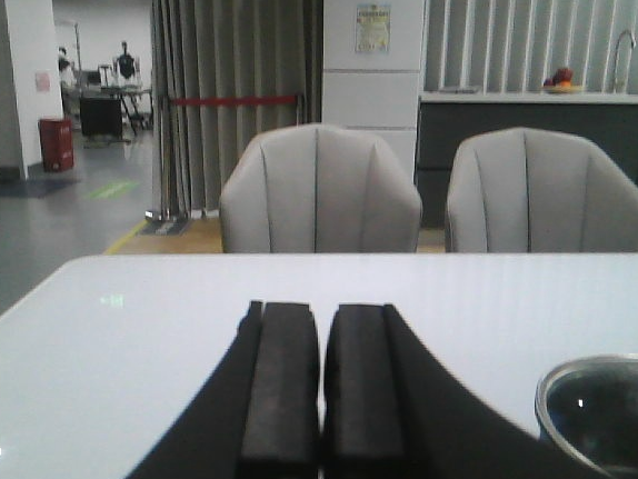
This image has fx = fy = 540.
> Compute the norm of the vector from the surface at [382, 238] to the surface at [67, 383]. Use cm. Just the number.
88
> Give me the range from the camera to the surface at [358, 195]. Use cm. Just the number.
133
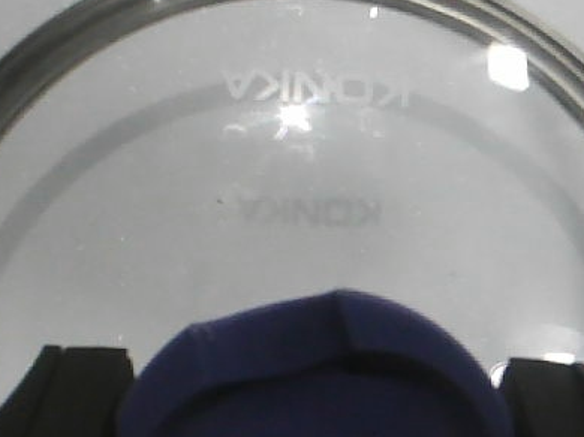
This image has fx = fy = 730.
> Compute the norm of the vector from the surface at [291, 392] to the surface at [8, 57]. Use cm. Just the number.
10
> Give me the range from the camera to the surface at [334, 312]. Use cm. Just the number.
9
